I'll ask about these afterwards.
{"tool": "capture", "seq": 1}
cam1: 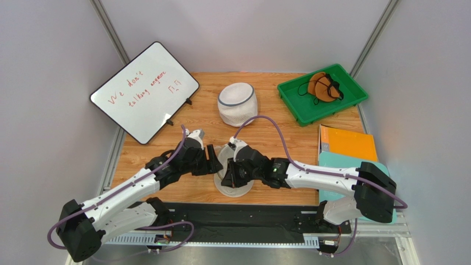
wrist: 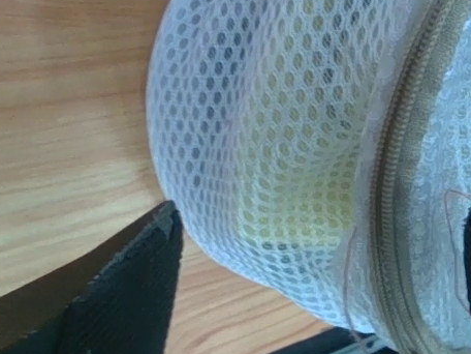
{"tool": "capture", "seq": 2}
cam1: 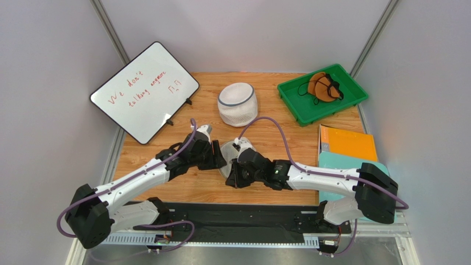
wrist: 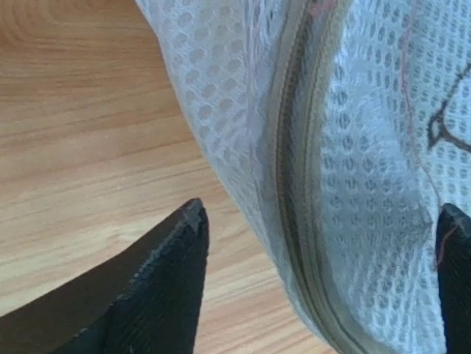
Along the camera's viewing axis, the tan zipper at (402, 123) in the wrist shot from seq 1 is 5 in out.
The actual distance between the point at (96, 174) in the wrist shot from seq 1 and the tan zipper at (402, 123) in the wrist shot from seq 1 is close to 5 in.
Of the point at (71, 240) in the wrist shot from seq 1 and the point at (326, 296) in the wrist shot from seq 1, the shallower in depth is the point at (326, 296) in the wrist shot from seq 1.
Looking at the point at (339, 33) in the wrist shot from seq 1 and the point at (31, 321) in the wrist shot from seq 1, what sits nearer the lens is the point at (31, 321) in the wrist shot from seq 1.
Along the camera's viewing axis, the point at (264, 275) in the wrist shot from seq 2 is 10 in out.
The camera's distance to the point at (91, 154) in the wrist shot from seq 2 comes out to 9 in.
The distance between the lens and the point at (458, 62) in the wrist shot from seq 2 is 6 in.
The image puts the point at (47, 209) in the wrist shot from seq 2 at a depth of 9 in.
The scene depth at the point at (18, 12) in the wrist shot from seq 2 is 8 in.
